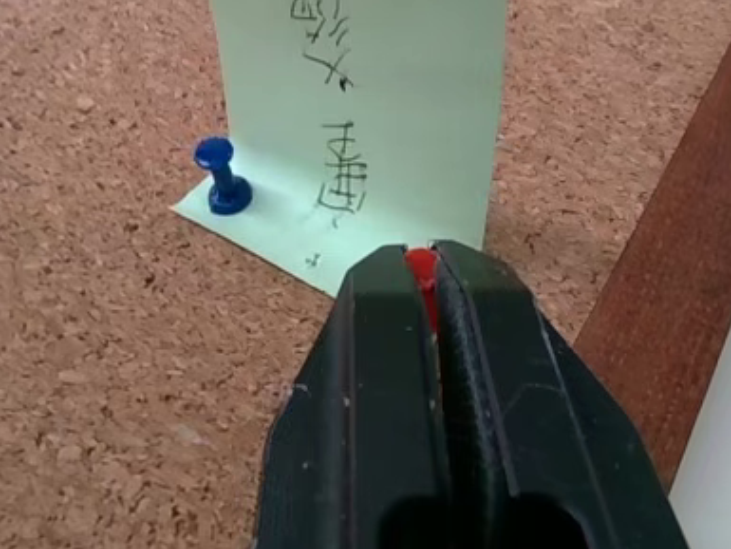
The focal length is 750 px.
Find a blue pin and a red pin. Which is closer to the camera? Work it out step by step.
Blue pin: at (221, 177), depth: about 12.1 cm
Red pin: at (418, 263), depth: about 9.5 cm
Comparison: 9.5 < 12.1
Answer: red pin
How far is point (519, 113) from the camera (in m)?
0.142
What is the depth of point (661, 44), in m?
0.156
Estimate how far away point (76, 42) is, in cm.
15.9
